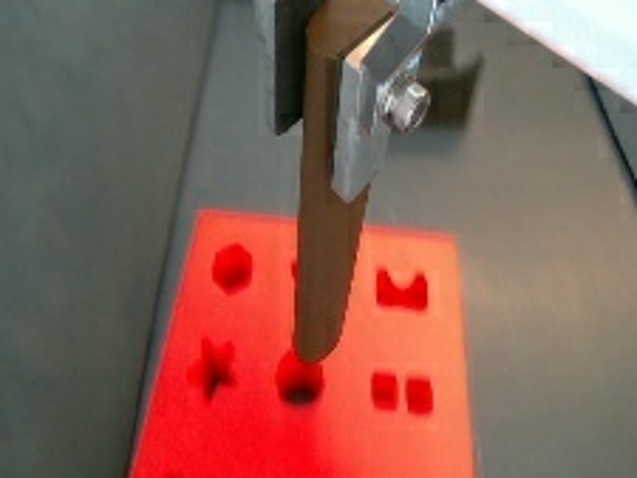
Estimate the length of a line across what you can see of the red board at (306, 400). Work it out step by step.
True span ≈ 22.6 cm
Opposite edges: (154, 400), (465, 400)
Apparent span = 465 − 154 = 311 px
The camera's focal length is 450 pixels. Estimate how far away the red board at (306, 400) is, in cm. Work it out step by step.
Depth = focal length × true span / apparent span = 450 × 22.6 / 311 = 32.7 cm
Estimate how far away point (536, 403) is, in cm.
36.5
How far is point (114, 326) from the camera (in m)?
0.376
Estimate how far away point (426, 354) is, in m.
0.335
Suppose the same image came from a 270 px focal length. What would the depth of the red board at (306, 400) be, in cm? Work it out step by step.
Depth = focal length × true span / apparent span = 270 × 22.6 / 311 = 19.6 cm
